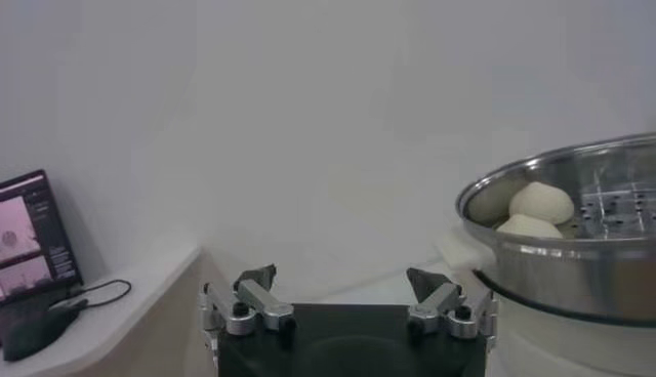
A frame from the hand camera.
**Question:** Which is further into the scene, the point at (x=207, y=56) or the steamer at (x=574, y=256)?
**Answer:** point at (x=207, y=56)

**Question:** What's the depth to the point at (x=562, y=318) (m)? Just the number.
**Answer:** 0.291

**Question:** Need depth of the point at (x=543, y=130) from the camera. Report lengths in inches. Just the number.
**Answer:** 26.4

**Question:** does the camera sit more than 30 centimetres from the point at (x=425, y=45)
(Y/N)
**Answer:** Y.

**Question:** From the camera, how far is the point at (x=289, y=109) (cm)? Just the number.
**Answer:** 67.3

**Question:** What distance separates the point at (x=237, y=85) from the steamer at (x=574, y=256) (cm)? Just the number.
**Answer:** 60.8

